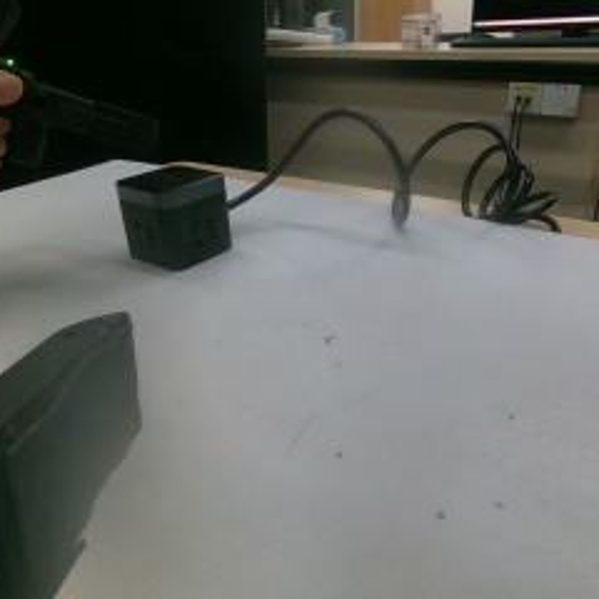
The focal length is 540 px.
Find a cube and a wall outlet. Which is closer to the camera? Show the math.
Cube: at (173, 218), depth: about 36.0 cm
Wall outlet: at (542, 98), depth: about 135.0 cm
Comparison: 36.0 < 135.0
Closer: cube
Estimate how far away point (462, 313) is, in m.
0.313
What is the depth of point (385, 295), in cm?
33.5
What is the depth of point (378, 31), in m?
2.021
